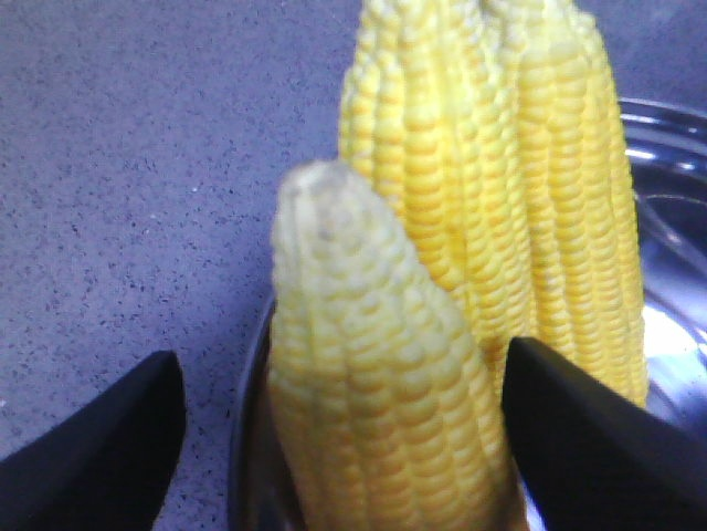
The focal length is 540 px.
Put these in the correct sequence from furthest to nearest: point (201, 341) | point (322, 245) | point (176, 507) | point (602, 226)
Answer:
point (201, 341)
point (176, 507)
point (602, 226)
point (322, 245)

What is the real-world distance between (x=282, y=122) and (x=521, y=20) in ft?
0.759

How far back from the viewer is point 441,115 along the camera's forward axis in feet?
0.362

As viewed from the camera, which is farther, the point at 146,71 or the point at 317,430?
the point at 146,71

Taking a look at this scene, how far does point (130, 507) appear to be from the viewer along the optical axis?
0.278ft

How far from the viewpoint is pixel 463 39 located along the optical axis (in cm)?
10.8

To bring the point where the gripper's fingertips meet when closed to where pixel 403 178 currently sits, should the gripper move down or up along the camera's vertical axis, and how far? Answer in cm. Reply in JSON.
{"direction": "up", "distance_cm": 4.4}

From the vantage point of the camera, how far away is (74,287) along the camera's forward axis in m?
0.285

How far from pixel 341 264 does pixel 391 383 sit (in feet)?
0.071

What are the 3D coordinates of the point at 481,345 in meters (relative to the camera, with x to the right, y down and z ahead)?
(0.035, 0.026, 0.134)

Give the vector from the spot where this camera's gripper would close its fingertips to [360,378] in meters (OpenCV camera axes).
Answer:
(0.003, -0.007, -0.030)

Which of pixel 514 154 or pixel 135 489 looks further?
pixel 514 154

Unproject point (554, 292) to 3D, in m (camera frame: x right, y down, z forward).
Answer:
(0.064, 0.015, 0.164)

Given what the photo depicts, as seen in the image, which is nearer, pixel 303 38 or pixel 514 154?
pixel 514 154

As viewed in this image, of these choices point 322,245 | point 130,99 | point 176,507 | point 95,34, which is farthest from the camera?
point 95,34

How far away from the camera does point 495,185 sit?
120 millimetres

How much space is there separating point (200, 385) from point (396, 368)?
20.0 cm

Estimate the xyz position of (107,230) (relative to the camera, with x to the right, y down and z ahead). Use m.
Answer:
(-0.128, -0.006, 0.302)

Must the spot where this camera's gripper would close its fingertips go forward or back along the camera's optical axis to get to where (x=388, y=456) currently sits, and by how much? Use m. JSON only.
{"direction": "back", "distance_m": 0.025}

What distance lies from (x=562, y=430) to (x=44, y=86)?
1.196ft

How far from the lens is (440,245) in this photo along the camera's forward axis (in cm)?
12.3

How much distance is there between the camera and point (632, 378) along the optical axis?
0.185m

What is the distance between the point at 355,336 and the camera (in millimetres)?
89

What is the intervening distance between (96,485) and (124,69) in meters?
0.340

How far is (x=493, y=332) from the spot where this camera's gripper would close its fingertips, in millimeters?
42

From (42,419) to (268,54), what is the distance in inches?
10.29

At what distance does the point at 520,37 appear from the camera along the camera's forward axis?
13.7cm
